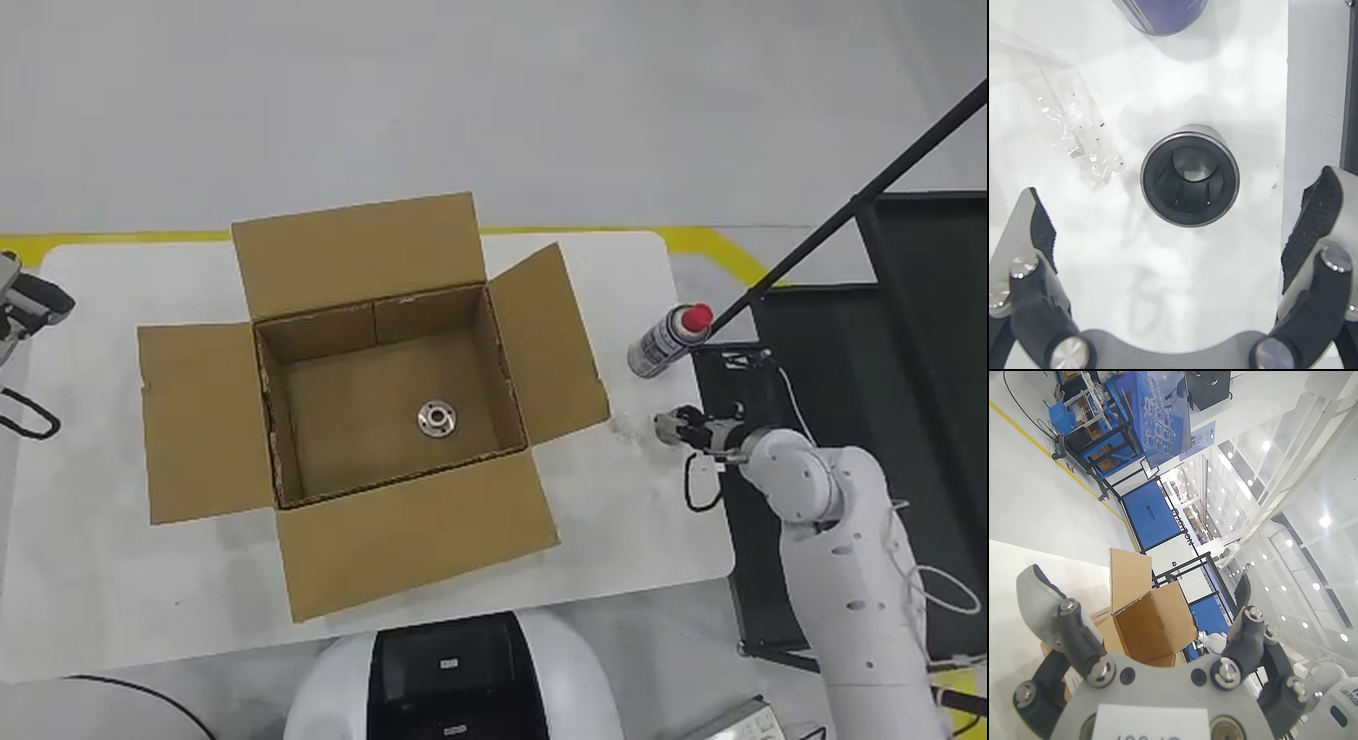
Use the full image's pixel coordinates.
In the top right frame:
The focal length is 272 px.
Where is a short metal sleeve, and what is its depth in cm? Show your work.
Pixel: (1189, 182)
Edge pixels: (1167, 136), (1212, 222)
Size in the image = √((1212 - 1167)² + (222 - 136)²) = 97 px
Physical size ≈ 5.0 cm
Depth = focal length · physical size / size in the image = 272 · 5.0 / 97 = 14.0 cm
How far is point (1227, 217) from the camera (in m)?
0.214
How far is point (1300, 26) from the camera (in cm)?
75.0
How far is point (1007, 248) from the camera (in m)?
0.085
